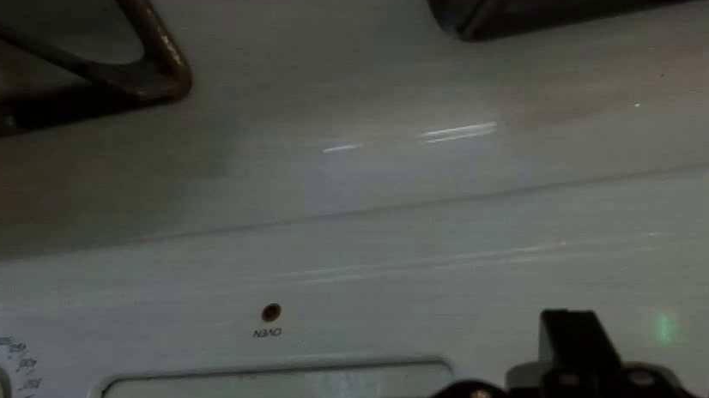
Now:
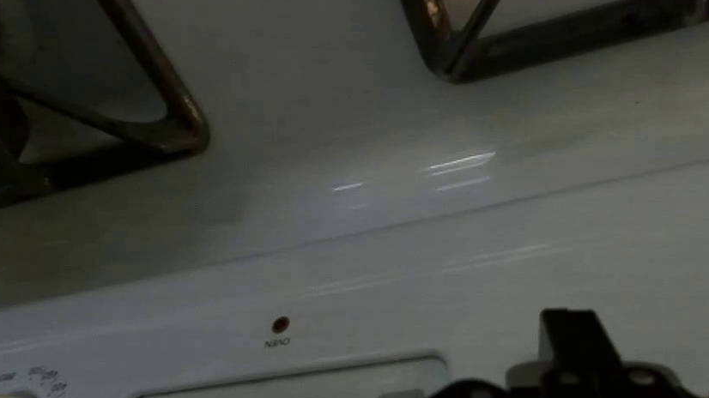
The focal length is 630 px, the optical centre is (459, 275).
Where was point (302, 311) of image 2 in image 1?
[294, 299]
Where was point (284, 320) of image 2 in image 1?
[275, 307]
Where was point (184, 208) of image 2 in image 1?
[163, 158]
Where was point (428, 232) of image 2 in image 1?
[436, 218]
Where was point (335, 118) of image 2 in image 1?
[331, 71]
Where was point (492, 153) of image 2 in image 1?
[501, 122]
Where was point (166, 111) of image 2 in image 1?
[142, 51]
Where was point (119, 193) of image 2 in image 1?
[92, 137]
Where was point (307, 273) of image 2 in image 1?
[301, 255]
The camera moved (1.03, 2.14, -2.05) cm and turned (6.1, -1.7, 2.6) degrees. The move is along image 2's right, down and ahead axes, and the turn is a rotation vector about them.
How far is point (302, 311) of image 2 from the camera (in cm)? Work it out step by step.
Match in image 1: (294, 299)
Lens distortion: small
Corrected for the turn = (294, 299) rotated by (-6.1, 1.7, -2.6) degrees = (315, 373)
Parallax in y = 373 - 311 = 62 px
Pixels from centre = 373 - 275 = 98 px
Depth = (focal length * move down - pixels from centre * move ahead) / parallax = (630 * 2.14 - 98 * (-2.05)) / 62 = (1348.2 - (-200.9)) / 62 = 1549.1 / 62 = 25.0 cm
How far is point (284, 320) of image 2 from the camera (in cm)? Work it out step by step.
Match in image 1: (275, 307)
Lens distortion: small
Corrected for the turn = (275, 307) rotated by (-6.1, 1.7, -2.6) degrees = (296, 382)
Parallax in y = 382 - 320 = 62 px
Pixels from centre = 382 - 275 = 107 px
Depth = (focal length * move down - pixels from centre * move ahead) / parallax = (630 * 2.14 - 107 * (-2.05)) / 62 = (1348.2 - (-219.35)) / 62 = 1567.55 / 62 = 25.3 cm
